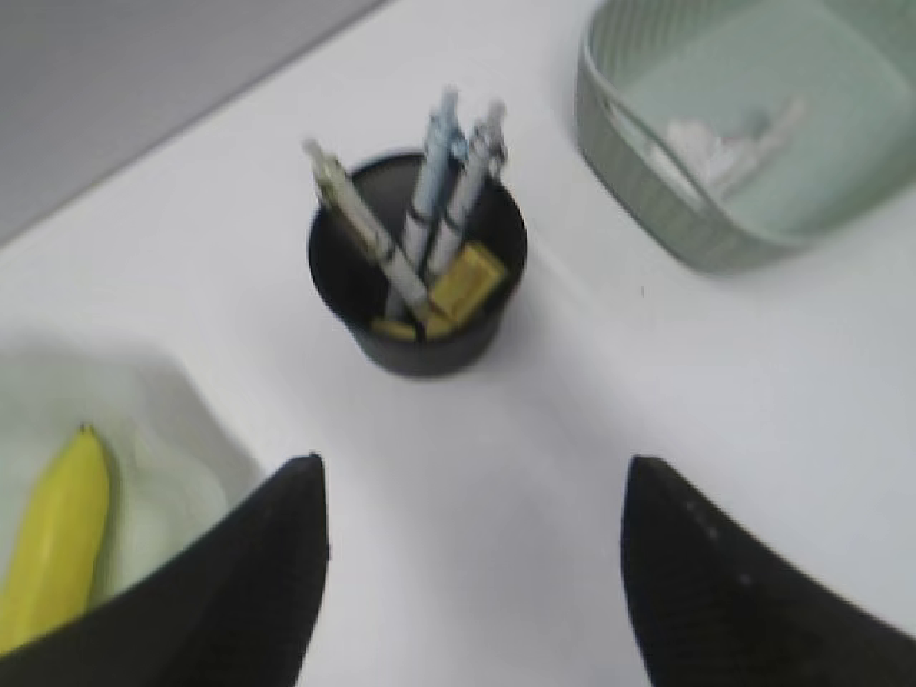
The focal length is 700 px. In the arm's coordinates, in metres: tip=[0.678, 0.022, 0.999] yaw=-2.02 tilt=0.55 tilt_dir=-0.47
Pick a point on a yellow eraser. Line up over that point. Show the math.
Yellow eraser: at (471, 279)
Going straight down, the gripper lands at: (461, 475)
Gap right in the image: about 0.003 m
Gap up in the image: about 0.083 m
Image right, in the arm's axes = (cos(yaw), sin(yaw)) = (cos(-2.02), sin(-2.02)) = (-0.434, -0.901)
Image up, in the arm's axes = (-sin(yaw), cos(yaw)) = (0.901, -0.434)
Move = gap right * image right + gap up * image up = 0.003 * (-0.434, -0.901) + 0.083 * (0.901, -0.434) = (0.073, -0.039) m
Goal = tip + move = (0.678, 0.022) + (0.073, -0.039) = (0.751, -0.017) m
Length of the move = sqrt(0.073^2 + (-0.039)^2) = 0.083 m
Lined up before moving (within 0.02 m)? 0.083 >= 0.02, so no
